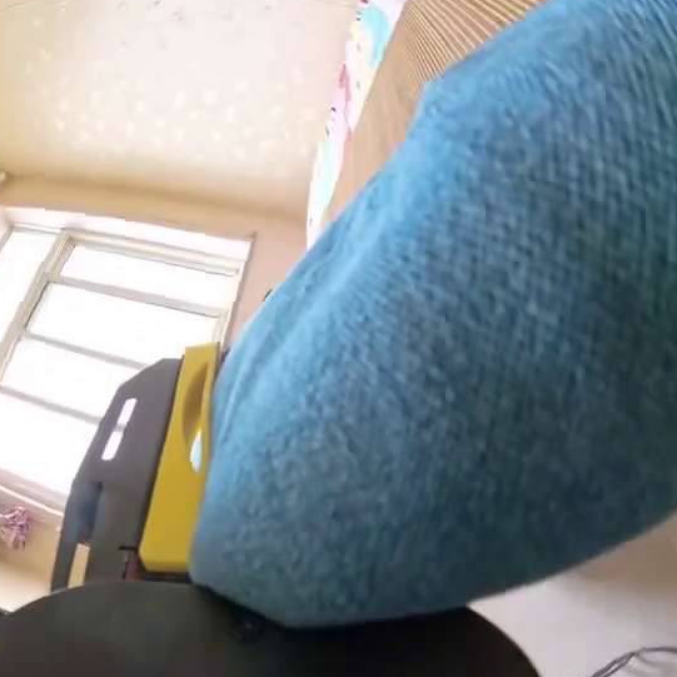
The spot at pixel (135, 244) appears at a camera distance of 2.20 m.
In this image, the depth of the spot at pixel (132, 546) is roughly 0.05 m.
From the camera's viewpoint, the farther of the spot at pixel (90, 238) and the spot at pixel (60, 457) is the spot at pixel (90, 238).
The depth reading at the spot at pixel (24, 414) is 1.49 m.
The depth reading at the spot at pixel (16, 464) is 1.34 m.
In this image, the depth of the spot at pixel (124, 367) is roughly 1.83 m.
